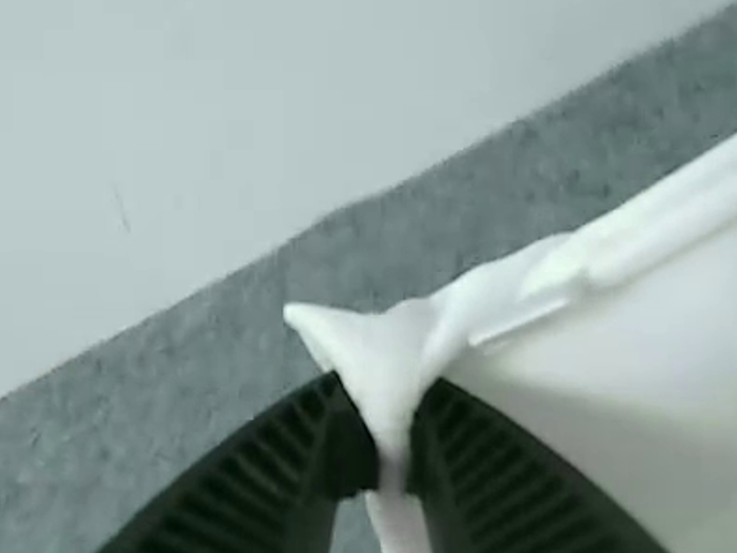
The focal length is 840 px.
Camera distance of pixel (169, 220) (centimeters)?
approx. 36.1 centimeters
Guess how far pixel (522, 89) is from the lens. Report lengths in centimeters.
approx. 33.1 centimeters
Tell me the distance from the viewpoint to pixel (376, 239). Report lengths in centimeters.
approx. 34.7 centimeters
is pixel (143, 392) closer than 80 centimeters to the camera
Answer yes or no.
yes
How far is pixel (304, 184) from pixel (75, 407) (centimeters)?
approx. 14.6 centimeters
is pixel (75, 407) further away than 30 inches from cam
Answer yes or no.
no
